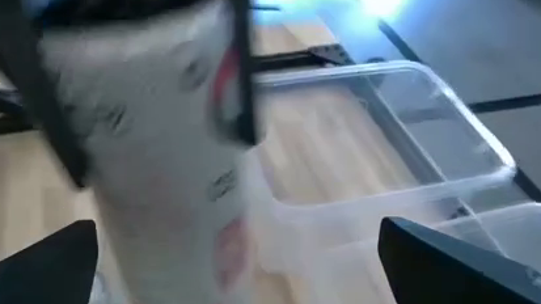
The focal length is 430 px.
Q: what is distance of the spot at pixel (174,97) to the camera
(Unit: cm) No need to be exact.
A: 10 cm.
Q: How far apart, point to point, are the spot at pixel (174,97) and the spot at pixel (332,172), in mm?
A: 510 mm.
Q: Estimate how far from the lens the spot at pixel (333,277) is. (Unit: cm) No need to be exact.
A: 49 cm.
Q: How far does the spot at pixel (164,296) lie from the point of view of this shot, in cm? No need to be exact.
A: 13 cm.
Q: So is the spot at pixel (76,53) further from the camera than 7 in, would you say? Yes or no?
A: No.
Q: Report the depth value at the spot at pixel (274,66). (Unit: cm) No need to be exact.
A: 71 cm.
